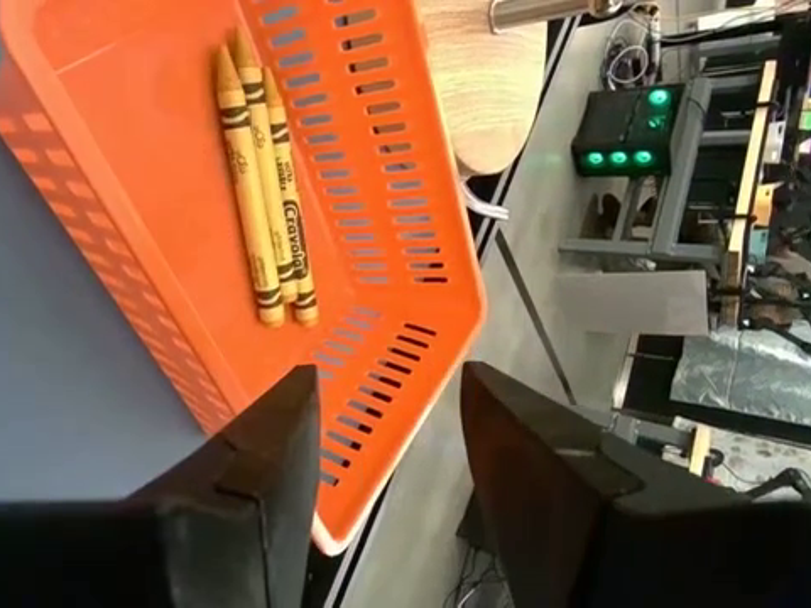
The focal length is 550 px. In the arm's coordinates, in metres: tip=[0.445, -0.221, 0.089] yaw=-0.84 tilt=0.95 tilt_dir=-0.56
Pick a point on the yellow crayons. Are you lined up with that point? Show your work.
Yellow crayons: at (267, 174)
Going straight down, the gripper lands at: (171, 348)
Offset right in the picture: about 0.045 m
Offset up in the picture: about 0.051 m
Picture right, in the arm's axes = (cos(yaw), sin(yaw)) = (cos(-0.84), sin(-0.84)) = (0.667, -0.745)
Picture up, in the arm's axes = (-sin(yaw), cos(yaw)) = (0.745, 0.667)
Move = offset right * picture right + offset up * picture up = 0.045 * (0.667, -0.745) + 0.051 * (0.745, 0.667) = (0.068, 0.000) m
New position = tip + move = (0.445, -0.221) + (0.068, 0.000) = (0.513, -0.221) m
Length of the move = sqrt(0.068^2 + 0.000^2) = 0.068 m
Lined up (within 0.02 m)? 0.068 >= 0.02, so no
